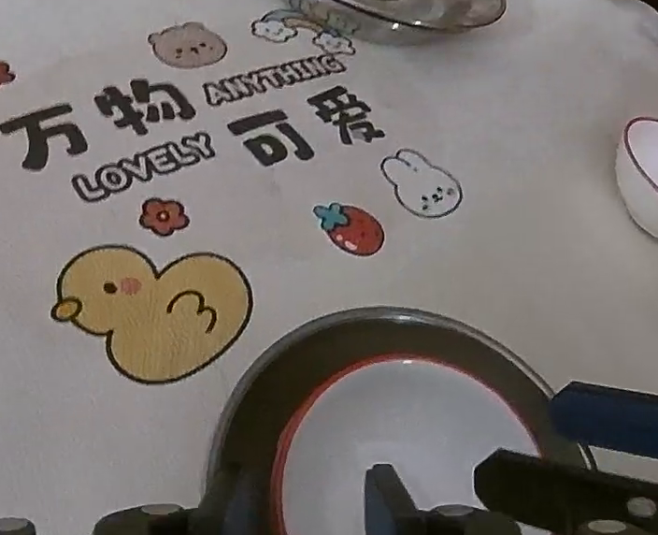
Estimate the camera's range to the spot at pixel (x=47, y=205). (in centimeters) Format: JSON

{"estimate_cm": 25.1}

What's the z-distance of the spot at pixel (x=220, y=235) from the camera, in centimeters? Format: JSON

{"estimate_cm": 27.3}

How far back from the lens is the spot at pixel (x=236, y=16), in centimeters? Format: JSON

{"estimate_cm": 36.1}

Please report the distance between the lens and the spot at pixel (x=500, y=7). (in centimeters) Format: JSON

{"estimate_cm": 39.6}

How far is the spot at pixel (x=70, y=276) from me, looking through this camera, in centimeters? Format: JSON

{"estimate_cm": 23.7}

Estimate the distance from the camera to the spot at pixel (x=12, y=242). (in centimeters) Format: JSON

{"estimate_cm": 23.6}

Give me the depth of the spot at pixel (x=290, y=301). (in centimeters) Format: JSON

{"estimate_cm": 26.6}

